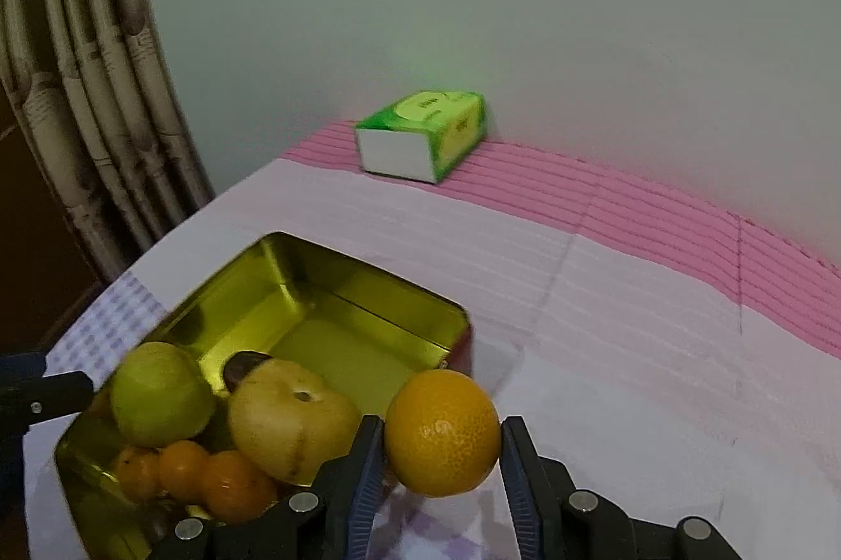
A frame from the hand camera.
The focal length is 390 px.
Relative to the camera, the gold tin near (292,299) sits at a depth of 28.3 centimeters.
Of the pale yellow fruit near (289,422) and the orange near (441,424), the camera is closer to the orange.
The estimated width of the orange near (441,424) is 3.3 centimeters.
